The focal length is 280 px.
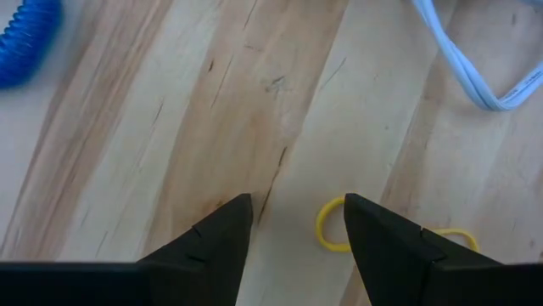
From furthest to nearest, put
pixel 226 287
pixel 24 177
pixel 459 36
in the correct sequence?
pixel 459 36, pixel 24 177, pixel 226 287

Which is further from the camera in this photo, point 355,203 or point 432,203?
point 432,203

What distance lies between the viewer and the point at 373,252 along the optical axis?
0.08 meters

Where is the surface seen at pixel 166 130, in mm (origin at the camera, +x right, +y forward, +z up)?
(-40, 101, 9)

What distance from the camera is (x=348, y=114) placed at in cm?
11.1

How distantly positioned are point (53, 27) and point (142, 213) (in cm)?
7.0

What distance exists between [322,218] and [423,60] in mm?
78

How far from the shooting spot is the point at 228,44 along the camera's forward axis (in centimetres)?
10.1

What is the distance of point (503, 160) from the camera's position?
12.6 cm

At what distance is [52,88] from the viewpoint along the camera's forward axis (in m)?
0.09

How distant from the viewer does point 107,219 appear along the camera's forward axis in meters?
0.10

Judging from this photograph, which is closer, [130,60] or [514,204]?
[130,60]

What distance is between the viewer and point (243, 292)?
4.38 inches

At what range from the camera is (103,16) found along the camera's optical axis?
9.4 centimetres

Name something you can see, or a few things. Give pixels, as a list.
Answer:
- yellow rubber band (333, 233)

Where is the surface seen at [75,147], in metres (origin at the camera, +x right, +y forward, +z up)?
(-0.071, 0.097, 0.003)

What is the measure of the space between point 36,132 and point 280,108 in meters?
0.09
